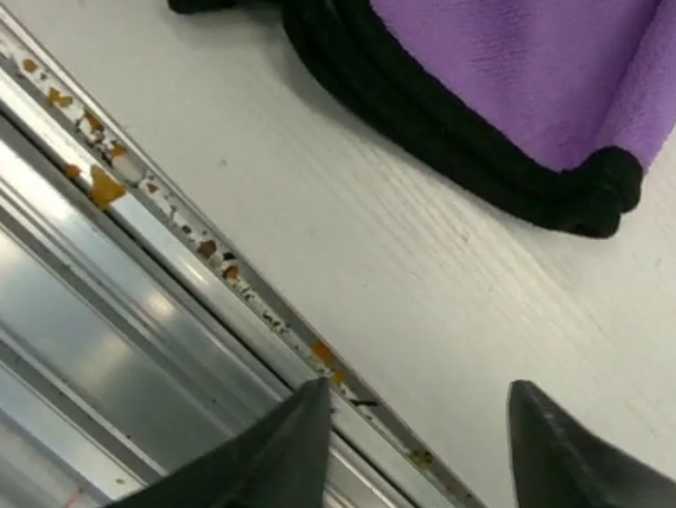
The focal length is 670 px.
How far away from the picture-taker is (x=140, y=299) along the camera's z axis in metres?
0.211

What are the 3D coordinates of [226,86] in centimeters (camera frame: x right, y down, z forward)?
(-3.3, -5.1, 21.4)

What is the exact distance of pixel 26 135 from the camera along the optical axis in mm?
210

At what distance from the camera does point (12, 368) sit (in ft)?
0.685

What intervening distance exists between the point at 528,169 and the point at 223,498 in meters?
0.157

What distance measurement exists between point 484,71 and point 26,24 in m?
0.136

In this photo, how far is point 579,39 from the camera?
211 millimetres

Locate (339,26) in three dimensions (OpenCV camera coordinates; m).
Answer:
(0.001, -0.067, 0.206)

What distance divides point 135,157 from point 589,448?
0.164m

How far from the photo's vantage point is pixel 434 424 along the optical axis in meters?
0.224

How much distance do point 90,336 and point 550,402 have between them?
146 millimetres

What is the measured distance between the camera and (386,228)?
22.0 centimetres

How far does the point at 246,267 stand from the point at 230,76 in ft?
0.192

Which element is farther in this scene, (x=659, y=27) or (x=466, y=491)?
(x=466, y=491)

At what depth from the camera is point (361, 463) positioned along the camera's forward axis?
0.726 feet

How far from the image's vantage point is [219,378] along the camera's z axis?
0.215 metres

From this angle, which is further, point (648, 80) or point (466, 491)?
point (466, 491)

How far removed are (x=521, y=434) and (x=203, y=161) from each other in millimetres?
133

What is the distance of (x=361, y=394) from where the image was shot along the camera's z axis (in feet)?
0.728

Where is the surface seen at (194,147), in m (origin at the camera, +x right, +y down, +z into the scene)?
(-0.043, -0.032, 0.214)
